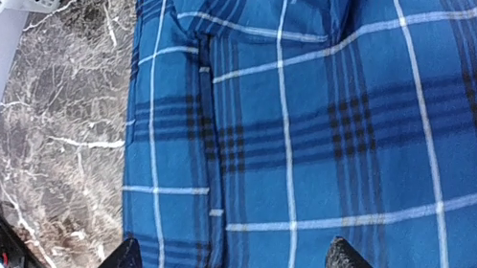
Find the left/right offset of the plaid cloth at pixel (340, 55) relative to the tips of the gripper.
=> Right 7.8 centimetres
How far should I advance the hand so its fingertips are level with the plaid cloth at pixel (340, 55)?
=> 15.7 centimetres
